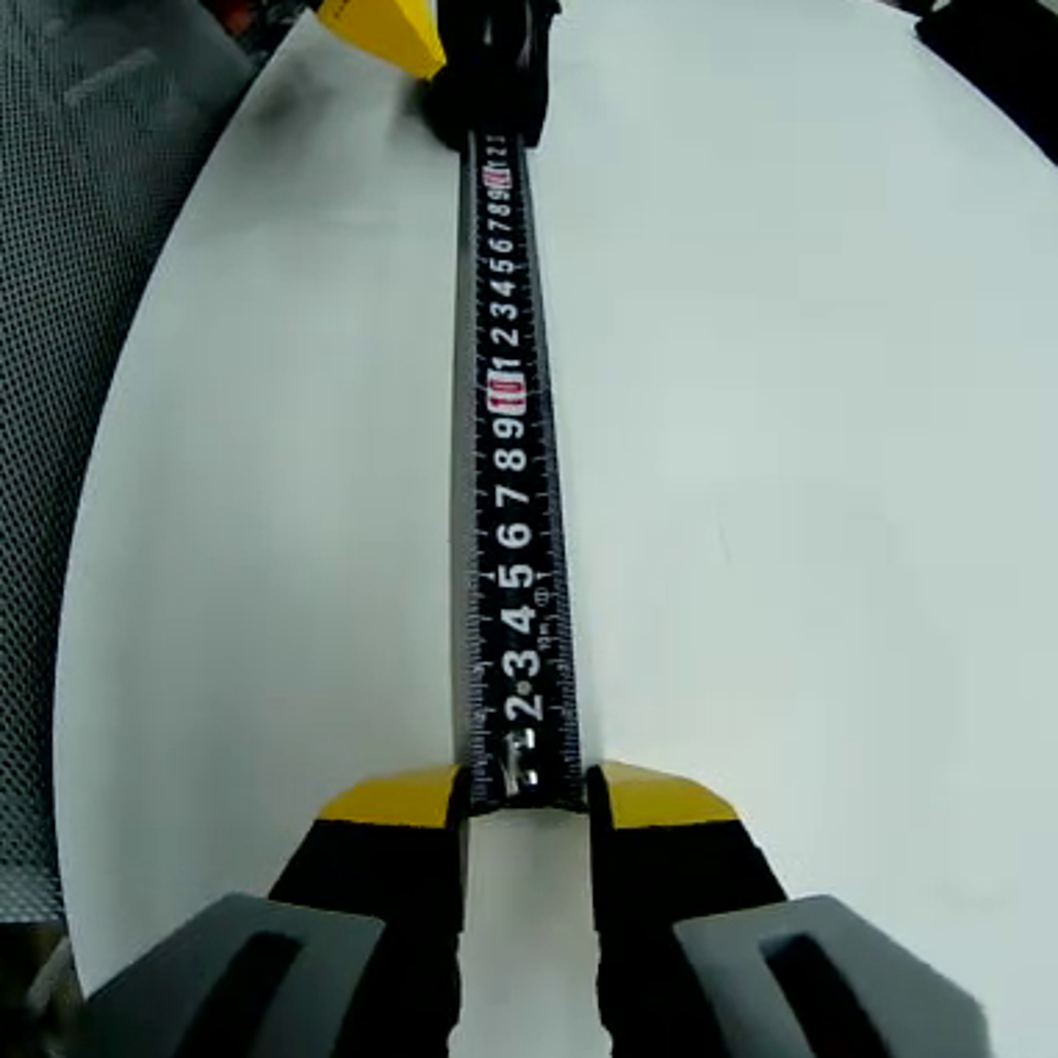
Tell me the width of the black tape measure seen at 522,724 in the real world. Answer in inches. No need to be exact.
Around 1 in
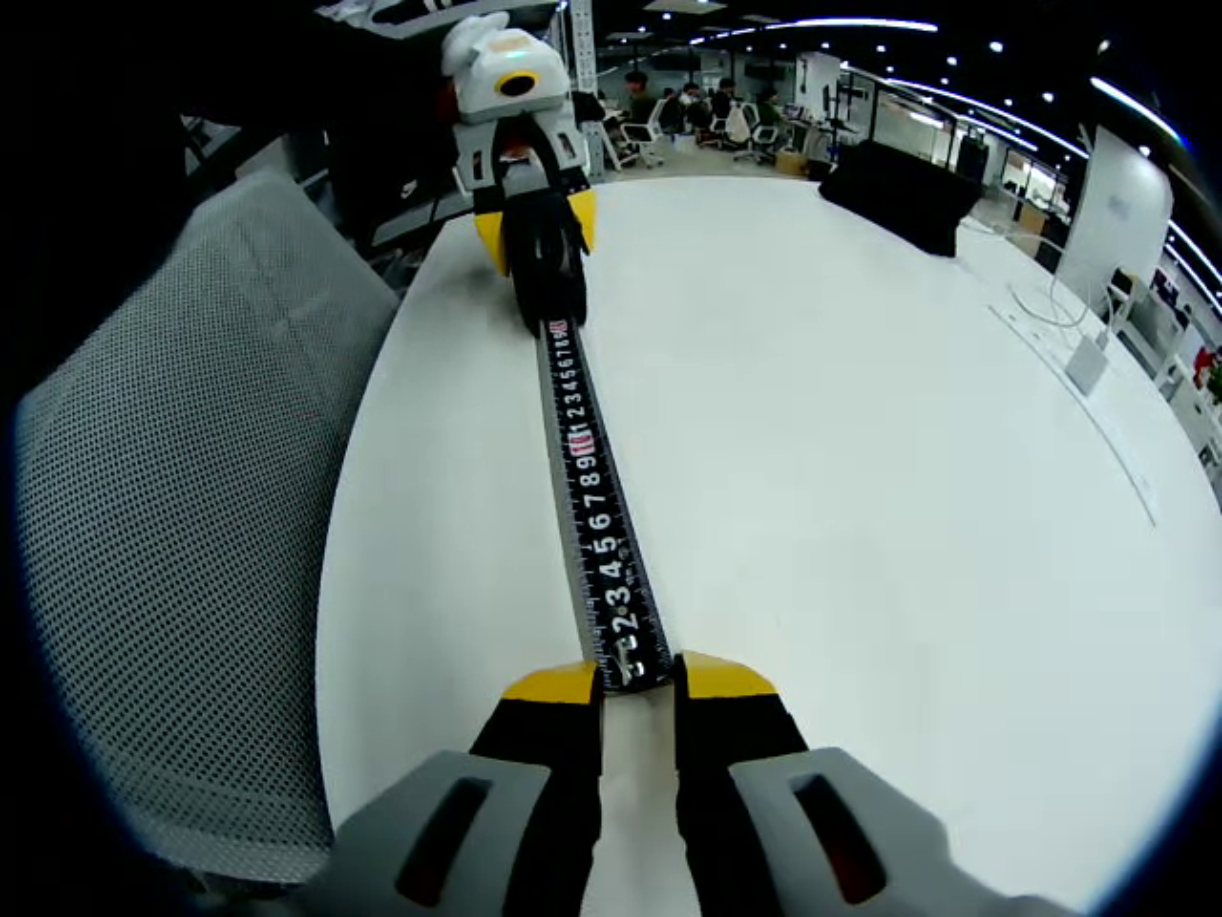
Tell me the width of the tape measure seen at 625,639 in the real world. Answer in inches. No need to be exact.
Around 1 in
